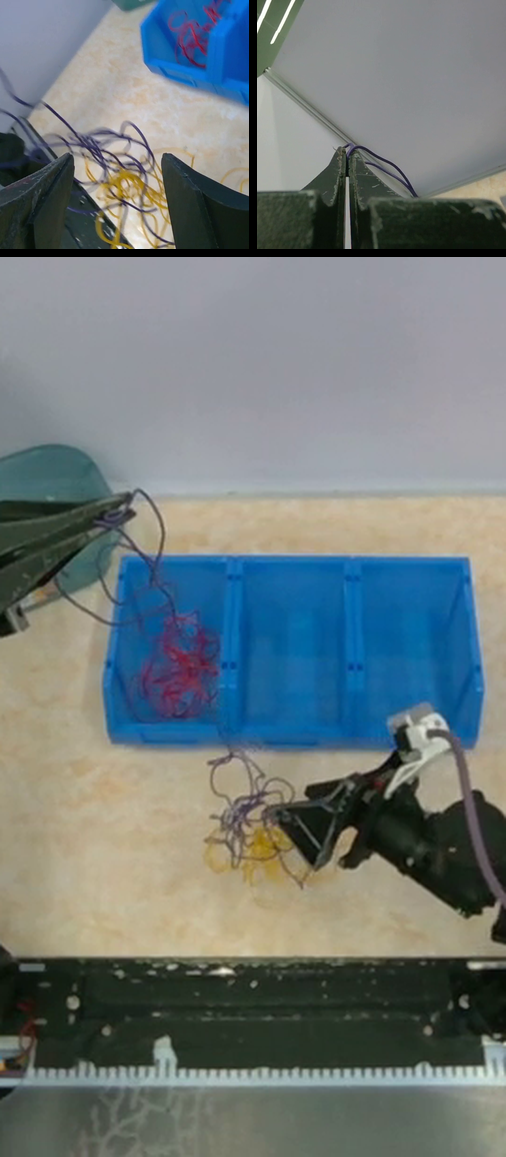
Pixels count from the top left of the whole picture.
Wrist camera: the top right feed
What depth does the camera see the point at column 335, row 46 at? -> About 80.9 cm.
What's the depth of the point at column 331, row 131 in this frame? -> About 105.4 cm.
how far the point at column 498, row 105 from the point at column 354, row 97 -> About 51.2 cm.
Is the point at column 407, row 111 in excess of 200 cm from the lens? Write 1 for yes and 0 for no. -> 0
